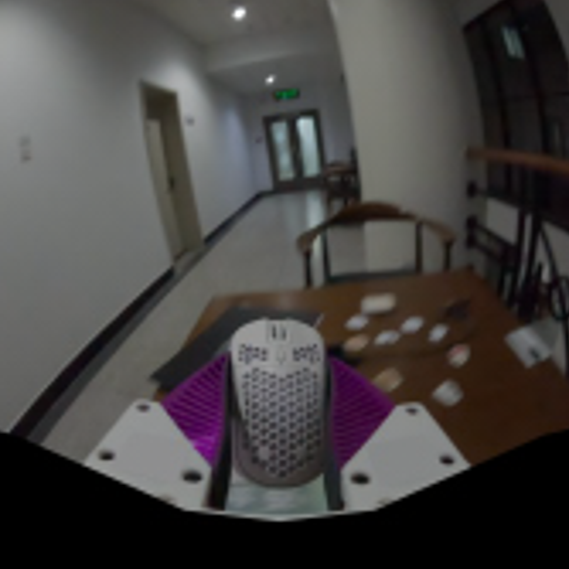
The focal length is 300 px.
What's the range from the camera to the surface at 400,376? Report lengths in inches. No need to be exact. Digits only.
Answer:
17
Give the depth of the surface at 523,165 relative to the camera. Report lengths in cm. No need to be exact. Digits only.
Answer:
80
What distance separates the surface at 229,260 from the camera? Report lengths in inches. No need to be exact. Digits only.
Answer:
135
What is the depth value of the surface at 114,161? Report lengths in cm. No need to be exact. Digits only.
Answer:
201
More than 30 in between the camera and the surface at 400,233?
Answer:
yes
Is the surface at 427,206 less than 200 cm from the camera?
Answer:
yes
